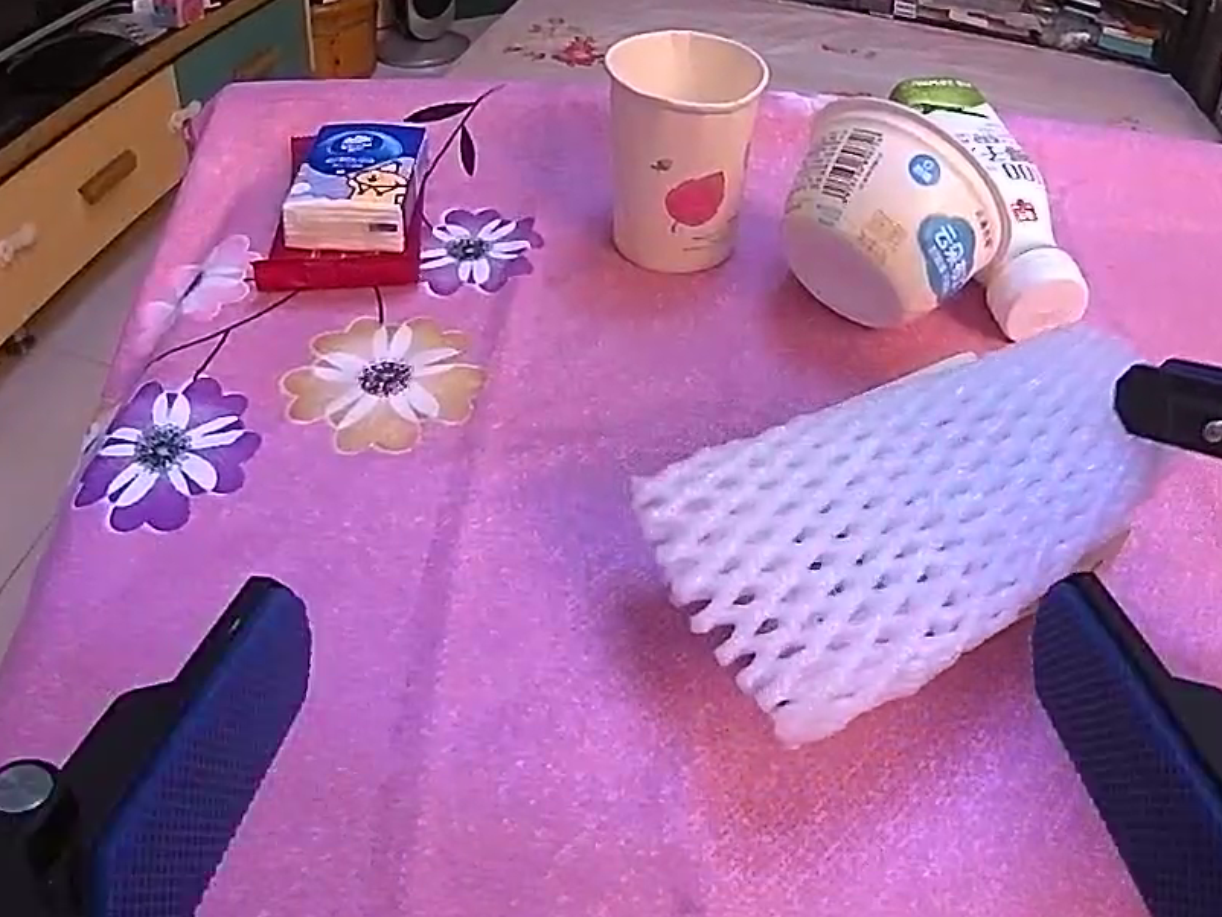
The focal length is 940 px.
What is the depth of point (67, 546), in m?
0.258
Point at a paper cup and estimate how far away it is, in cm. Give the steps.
Position in the image: (671, 171)
Edges: (611, 151), (747, 151)
Size in the image = 747 - 611 = 136 px
Physical size: about 5.4 cm
Distance from the camera = focal length * physical size / size in the image = 940 * 5.4 / 136 = 37.3 cm
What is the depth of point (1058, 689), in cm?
10.3
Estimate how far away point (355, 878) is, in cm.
19.2
